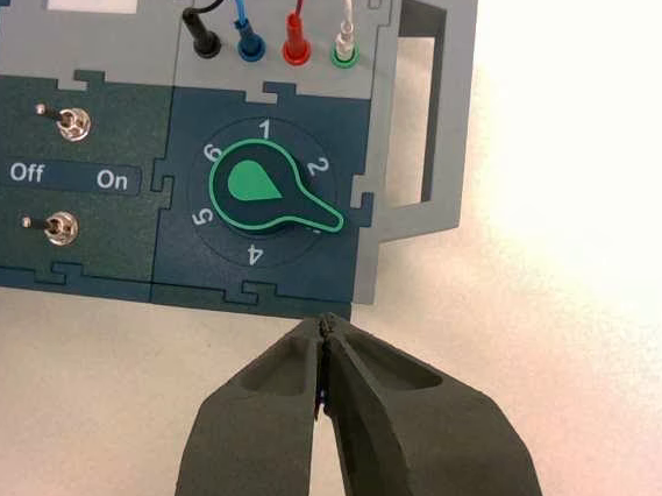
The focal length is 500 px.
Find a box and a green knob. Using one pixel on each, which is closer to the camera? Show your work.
Box: pixel (69, 282), depth: about 25.2 cm
Green knob: pixel (251, 188), depth: about 22.5 cm
Compare the depths: 22.5 < 25.2
Closer: green knob
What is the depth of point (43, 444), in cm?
34.0
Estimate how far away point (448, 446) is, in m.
0.072
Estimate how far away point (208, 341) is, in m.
0.333
